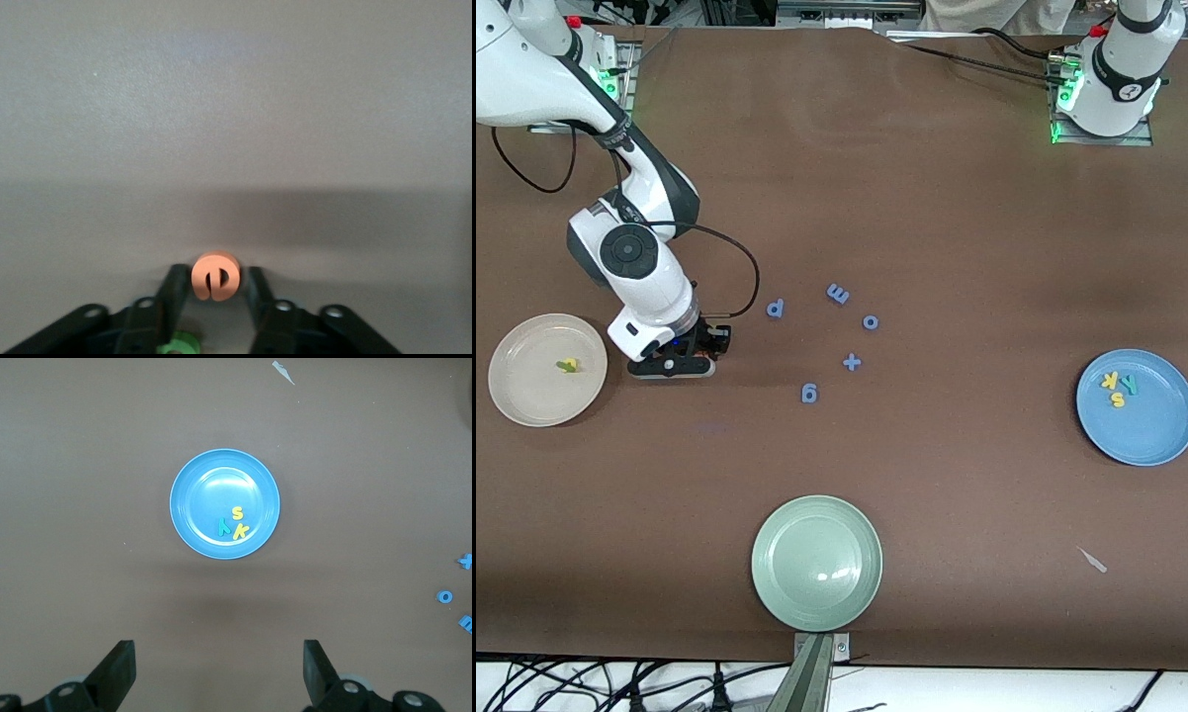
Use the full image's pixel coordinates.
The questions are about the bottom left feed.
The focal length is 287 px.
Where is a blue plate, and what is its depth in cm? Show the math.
Pixel: (199, 498)
Endpoints: (169, 504), (280, 504)
Size in the image = 280 - 169 = 111 px
Real size ≈ 19.9 cm
Distance = focal length · real size / size in the image = 287 · 19.9 / 111 = 51.5 cm
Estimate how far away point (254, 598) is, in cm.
55.6
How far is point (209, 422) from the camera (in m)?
0.517
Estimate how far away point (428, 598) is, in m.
0.550
